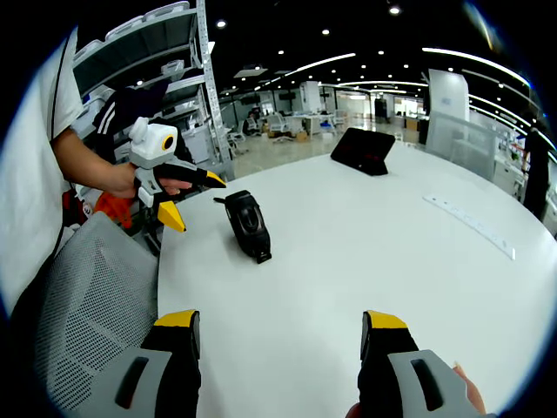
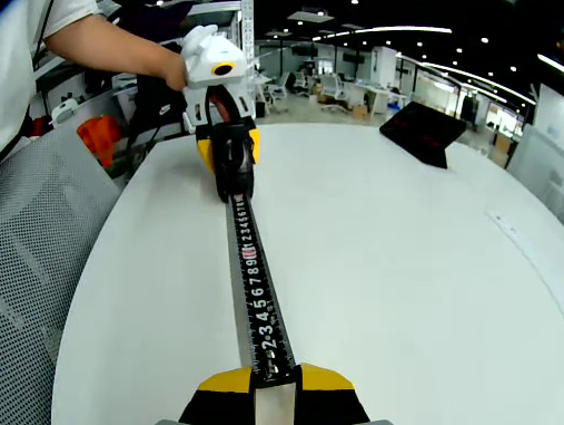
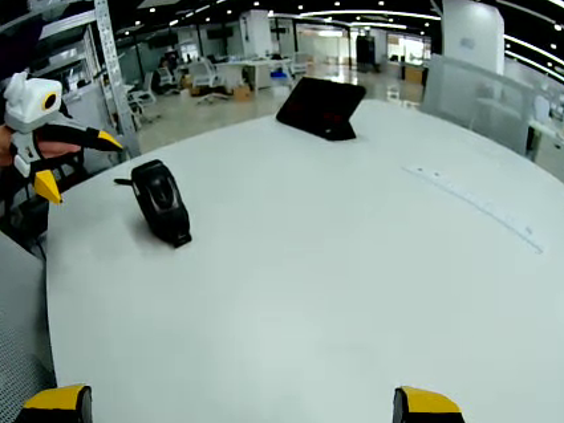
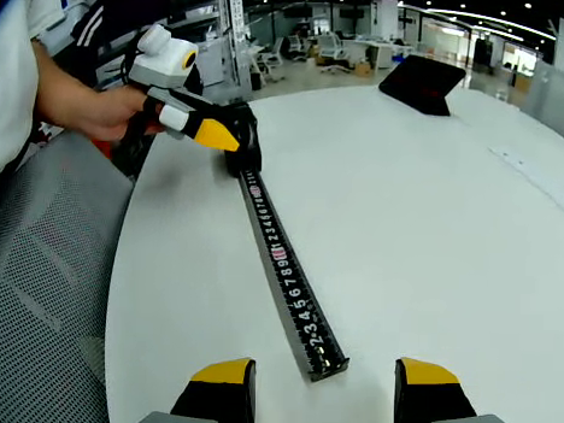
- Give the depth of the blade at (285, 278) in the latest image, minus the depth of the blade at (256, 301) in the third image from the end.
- 3.7cm
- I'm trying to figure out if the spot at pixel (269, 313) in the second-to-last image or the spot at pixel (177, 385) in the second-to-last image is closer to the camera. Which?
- the spot at pixel (177, 385) in the second-to-last image
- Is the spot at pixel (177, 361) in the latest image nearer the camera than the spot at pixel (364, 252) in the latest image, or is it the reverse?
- the spot at pixel (177, 361) in the latest image
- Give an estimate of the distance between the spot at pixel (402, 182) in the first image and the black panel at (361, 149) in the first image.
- 17.4cm
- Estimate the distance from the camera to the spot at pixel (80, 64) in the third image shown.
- 148.1cm
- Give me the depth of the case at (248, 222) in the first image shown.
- 25.3cm
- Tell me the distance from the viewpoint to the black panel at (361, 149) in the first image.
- 52.5cm
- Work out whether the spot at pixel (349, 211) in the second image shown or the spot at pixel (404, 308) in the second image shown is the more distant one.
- the spot at pixel (349, 211) in the second image shown
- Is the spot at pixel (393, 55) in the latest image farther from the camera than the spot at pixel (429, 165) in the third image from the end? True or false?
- true
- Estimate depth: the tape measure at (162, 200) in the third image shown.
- 29.0cm
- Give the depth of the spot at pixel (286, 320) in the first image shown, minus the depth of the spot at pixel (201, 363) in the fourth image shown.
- 3.7cm
